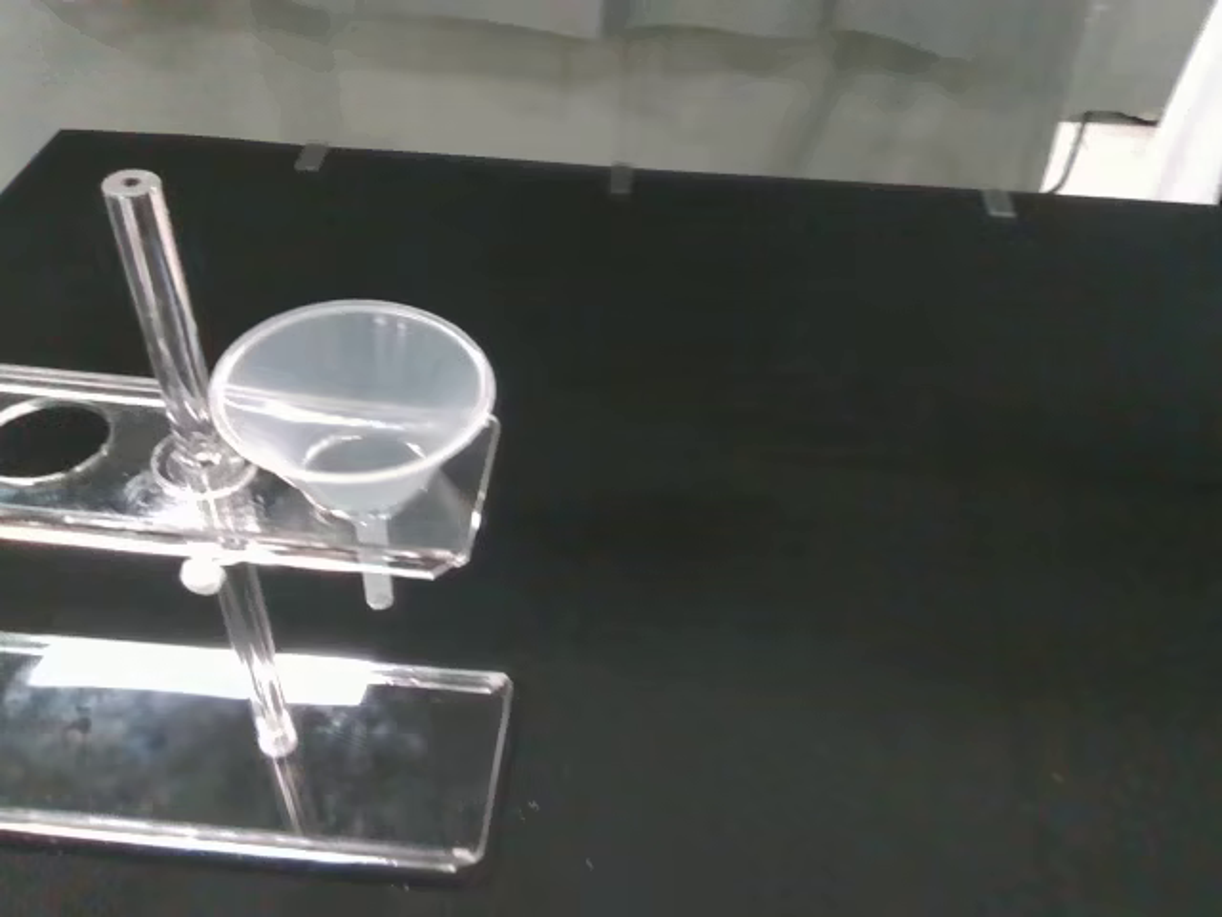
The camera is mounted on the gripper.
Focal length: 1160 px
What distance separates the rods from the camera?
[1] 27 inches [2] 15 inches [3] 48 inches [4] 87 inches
2
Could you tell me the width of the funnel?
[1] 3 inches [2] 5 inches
1
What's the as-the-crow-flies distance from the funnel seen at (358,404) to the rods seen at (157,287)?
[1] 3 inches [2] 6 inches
1
